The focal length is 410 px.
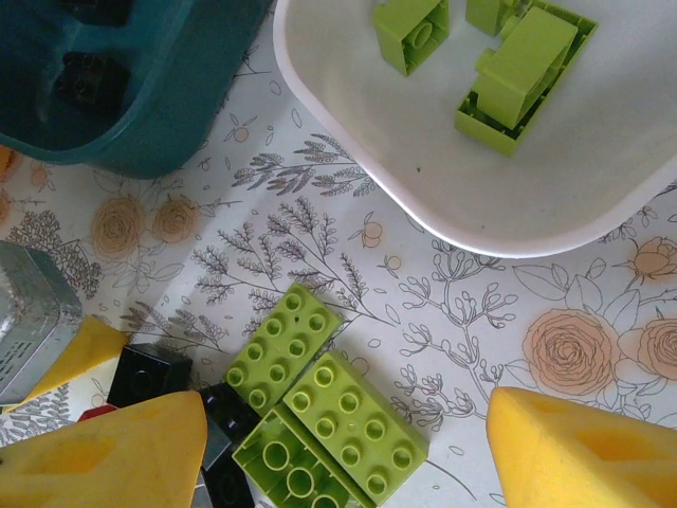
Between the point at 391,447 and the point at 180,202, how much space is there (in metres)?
0.179

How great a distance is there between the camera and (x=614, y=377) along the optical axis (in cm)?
18.0

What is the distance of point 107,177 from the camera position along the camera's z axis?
264mm

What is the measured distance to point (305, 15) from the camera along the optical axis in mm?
180

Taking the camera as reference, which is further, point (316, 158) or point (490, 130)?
point (316, 158)

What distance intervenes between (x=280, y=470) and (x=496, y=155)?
0.184m

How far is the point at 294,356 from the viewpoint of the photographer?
0.665ft

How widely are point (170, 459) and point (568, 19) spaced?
0.727 feet

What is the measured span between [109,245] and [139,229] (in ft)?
0.076

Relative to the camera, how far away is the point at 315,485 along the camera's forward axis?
0.604ft

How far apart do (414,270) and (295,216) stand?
0.071 m

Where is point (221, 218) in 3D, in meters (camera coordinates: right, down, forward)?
(-0.069, -0.020, 0.239)

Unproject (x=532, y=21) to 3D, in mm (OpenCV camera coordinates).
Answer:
(72, -87, 154)

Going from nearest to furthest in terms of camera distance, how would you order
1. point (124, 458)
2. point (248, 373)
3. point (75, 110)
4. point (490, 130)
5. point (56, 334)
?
point (124, 458) → point (56, 334) → point (490, 130) → point (248, 373) → point (75, 110)

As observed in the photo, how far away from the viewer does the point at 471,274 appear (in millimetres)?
201

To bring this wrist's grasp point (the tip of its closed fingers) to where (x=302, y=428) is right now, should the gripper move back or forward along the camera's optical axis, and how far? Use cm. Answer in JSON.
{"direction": "forward", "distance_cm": 9.8}

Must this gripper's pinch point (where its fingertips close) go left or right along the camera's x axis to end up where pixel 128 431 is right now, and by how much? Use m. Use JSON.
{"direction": "left", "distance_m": 0.038}

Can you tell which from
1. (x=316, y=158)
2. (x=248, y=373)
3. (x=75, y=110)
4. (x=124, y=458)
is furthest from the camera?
(x=75, y=110)

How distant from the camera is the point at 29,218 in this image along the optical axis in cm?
27.5

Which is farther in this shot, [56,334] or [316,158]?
[316,158]

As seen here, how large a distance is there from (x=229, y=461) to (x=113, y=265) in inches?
5.41

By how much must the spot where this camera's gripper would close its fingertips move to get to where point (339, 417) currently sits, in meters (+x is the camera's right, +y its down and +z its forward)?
(-0.002, 0.039, 0.094)

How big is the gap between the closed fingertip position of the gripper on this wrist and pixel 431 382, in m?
0.116

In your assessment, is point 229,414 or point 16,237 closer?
point 229,414

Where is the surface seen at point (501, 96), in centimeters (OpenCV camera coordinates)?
(6.4, -6.2, 16.3)

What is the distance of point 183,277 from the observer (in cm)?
23.9

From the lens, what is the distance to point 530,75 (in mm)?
151
